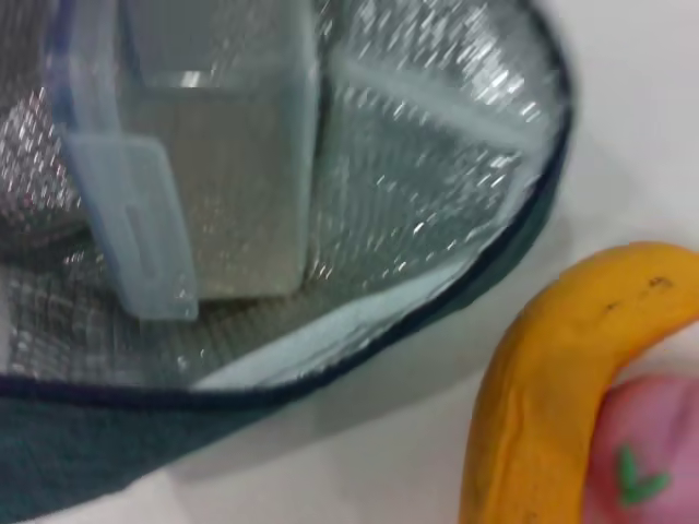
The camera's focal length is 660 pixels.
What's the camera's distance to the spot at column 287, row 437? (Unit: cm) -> About 24.2 cm from the camera.
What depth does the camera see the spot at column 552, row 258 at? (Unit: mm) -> Approximately 268 mm.
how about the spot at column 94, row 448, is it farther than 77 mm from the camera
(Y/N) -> Y
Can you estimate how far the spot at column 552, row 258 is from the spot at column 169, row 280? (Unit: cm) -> roughly 14.9 cm
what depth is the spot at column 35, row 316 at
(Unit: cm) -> It's about 23.5 cm away.
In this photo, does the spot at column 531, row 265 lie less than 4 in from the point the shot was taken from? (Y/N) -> N
